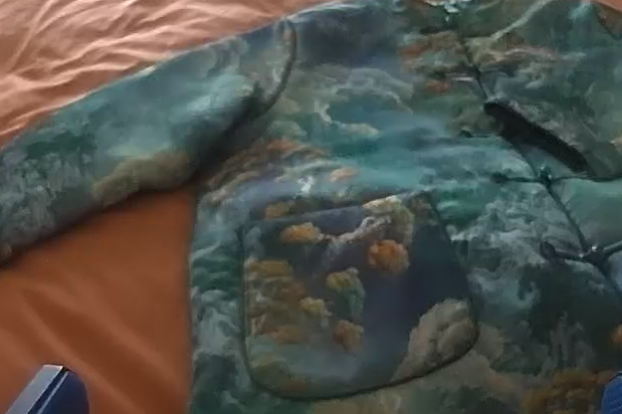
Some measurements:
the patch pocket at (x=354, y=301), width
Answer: ~139 mm
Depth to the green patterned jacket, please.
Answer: ~419 mm
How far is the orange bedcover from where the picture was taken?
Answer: ~408 mm
